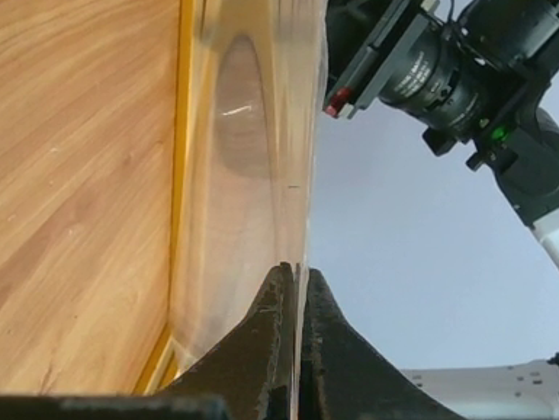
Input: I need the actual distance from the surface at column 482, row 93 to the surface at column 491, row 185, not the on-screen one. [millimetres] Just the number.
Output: 386
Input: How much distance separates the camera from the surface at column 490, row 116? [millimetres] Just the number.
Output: 440
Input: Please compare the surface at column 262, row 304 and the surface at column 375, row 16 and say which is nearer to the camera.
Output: surface at column 262, row 304
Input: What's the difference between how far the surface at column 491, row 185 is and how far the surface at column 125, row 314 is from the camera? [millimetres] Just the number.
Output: 446
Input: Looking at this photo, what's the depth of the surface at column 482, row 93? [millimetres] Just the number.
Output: 432
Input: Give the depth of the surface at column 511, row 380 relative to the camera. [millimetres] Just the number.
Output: 550
